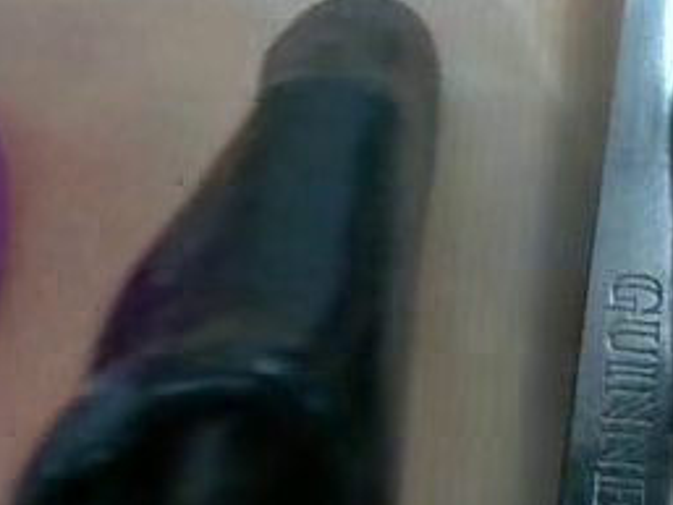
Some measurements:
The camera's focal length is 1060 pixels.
[request] Could you estimate how far the spot at pixel (509, 174) is from the camera? Answer in cm. Write numbers in words.
[reply] ten centimetres
[request] Estimate the distance that separates the spot at pixel (511, 129) and the spot at pixel (519, 467). Answer in cm. Write numbers in words.
[reply] three centimetres
[request] distance from camera to the spot at pixel (511, 129)? Answer in cm. Write numbers in words.
[reply] ten centimetres
[request] Depth estimate for the spot at pixel (30, 252), please. Answer in cm. Write numbers in words.
[reply] eleven centimetres
[request] Find the distance between the spot at pixel (556, 126) and the camera. Answer in cm. Write numbers in words.
[reply] ten centimetres
